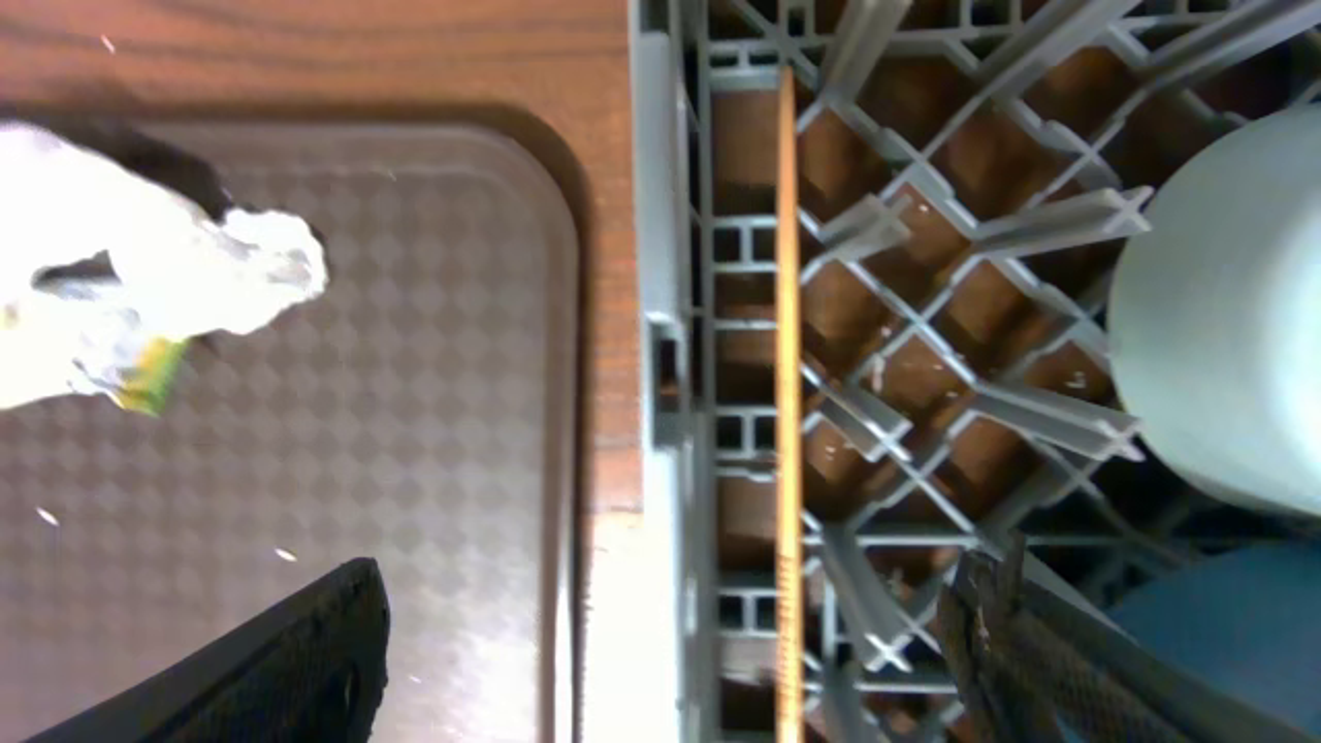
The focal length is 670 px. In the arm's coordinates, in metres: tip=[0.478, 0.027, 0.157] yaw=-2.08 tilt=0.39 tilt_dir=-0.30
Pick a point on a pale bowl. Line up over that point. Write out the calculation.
Pale bowl: at (1229, 333)
Spot straight below the gripper: (678, 503)
Gap right in the picture ≈ 0.130 m
Gap up in the picture ≈ 0.040 m
Picture right, in the arm's axes = (cos(yaw), sin(yaw)) = (cos(-2.08), sin(-2.08)) = (-0.487, -0.873)
Picture up, in the arm's axes = (-sin(yaw), cos(yaw)) = (0.873, -0.487)
Move = gap right × picture right + gap up × picture up = 0.130 × (-0.487, -0.873) + 0.040 × (0.873, -0.487) = (-0.028, -0.133) m
New position = tip + move = (0.478, 0.027) + (-0.028, -0.133) = (0.450, -0.106) m
Length of the move = √((-0.028)² + (-0.133)²) = 0.136 m
Lined up before the move (within 0.02 m)? 0.136 ≥ 0.02, so no
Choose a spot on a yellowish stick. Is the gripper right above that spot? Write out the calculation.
Yellowish stick: at (785, 372)
Spot straight below the gripper: (678, 503)
Gap right in the picture ≈ 0.031 m
Gap up in the picture ≈ 0.028 m
Picture right, in the arm's axes = (cos(yaw), sin(yaw)) = (cos(-2.08), sin(-2.08)) = (-0.487, -0.873)
Picture up, in the arm's axes = (-sin(yaw), cos(yaw)) = (0.873, -0.487)
Move = gap right × picture right + gap up × picture up = 0.031 × (-0.487, -0.873) + 0.028 × (0.873, -0.487) = (0.009, -0.041) m
New position = tip + move = (0.478, 0.027) + (0.009, -0.041) = (0.487, -0.014) m
Length of the move = √(0.009² + (-0.041)²) = 0.042 m
Lined up (within 0.02 m)? 0.042 ≥ 0.02, so no
